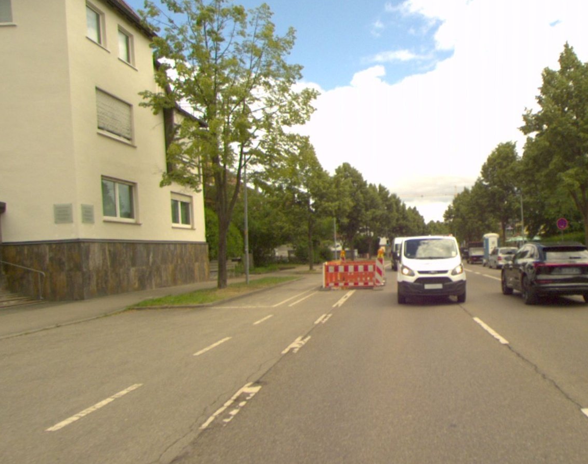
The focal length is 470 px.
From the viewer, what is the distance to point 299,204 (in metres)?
37.1

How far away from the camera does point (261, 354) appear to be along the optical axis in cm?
832

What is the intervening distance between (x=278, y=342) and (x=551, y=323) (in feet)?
18.8

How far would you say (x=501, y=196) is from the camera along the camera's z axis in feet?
137

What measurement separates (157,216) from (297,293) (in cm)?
698

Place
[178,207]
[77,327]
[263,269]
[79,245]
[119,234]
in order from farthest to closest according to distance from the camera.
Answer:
1. [263,269]
2. [178,207]
3. [119,234]
4. [79,245]
5. [77,327]

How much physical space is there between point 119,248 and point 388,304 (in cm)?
1041

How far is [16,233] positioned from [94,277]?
105 inches

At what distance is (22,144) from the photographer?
58.8ft

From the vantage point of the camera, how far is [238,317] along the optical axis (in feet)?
43.4

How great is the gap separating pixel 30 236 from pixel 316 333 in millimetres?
11801

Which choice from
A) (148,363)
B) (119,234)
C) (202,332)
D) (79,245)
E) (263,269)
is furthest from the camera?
(263,269)

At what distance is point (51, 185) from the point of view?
696 inches

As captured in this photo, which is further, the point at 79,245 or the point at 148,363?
the point at 79,245

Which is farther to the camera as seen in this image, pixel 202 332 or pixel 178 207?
pixel 178 207

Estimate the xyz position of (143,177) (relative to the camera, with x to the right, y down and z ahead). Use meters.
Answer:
(-5.62, -2.16, 21.44)

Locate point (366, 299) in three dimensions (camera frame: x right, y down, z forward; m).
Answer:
(2.60, 2.31, 16.03)

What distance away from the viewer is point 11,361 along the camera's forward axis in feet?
30.6

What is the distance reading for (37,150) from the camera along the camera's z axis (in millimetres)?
17794

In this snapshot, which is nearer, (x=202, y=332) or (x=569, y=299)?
(x=569, y=299)

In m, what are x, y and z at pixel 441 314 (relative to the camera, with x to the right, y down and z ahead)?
(3.84, 2.10, 11.55)

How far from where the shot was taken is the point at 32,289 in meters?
17.7

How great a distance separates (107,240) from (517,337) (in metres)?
15.0
